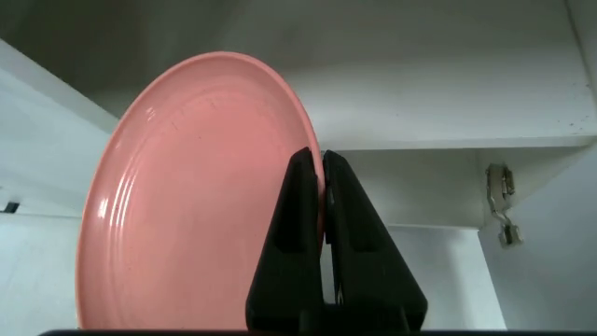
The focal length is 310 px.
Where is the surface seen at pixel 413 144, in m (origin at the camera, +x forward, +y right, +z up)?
(0.256, 0.100, 0.022)

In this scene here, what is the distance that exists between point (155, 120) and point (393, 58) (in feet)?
0.706

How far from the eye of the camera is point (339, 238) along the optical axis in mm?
83

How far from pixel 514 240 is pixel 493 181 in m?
0.078

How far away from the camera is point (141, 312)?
0.164m

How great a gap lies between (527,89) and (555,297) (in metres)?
0.210

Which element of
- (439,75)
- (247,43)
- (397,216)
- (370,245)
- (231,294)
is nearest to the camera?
(370,245)

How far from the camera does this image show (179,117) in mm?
177

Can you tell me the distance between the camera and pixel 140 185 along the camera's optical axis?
183 mm

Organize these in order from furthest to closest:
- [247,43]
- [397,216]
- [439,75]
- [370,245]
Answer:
[397,216], [247,43], [439,75], [370,245]

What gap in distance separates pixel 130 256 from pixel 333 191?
0.141 meters

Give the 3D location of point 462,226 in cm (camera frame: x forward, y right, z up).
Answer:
(47.7, 26.5, -9.1)

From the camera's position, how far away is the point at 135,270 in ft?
0.567

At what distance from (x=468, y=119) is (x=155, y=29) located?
38.9 centimetres

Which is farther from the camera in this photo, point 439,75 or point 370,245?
point 439,75

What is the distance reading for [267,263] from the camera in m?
0.076

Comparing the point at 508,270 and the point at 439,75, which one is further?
the point at 508,270

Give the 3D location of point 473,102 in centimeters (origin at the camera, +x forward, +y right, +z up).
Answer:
(24.7, 14.7, 5.6)

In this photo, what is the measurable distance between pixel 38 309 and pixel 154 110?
0.952 meters

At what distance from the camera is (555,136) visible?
0.222 meters

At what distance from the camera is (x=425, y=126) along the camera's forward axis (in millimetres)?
252

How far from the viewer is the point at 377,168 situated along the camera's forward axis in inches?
21.02

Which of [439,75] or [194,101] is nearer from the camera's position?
[194,101]
